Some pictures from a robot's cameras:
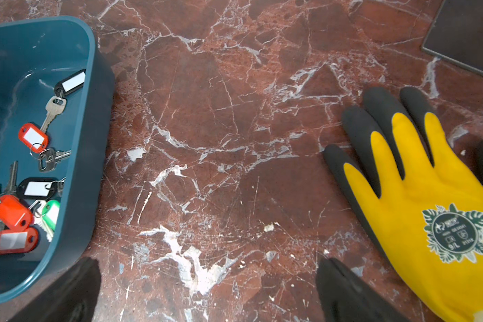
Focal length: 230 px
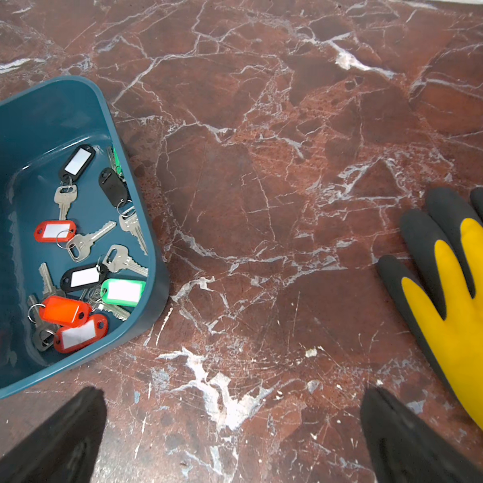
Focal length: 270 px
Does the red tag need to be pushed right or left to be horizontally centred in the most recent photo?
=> Right
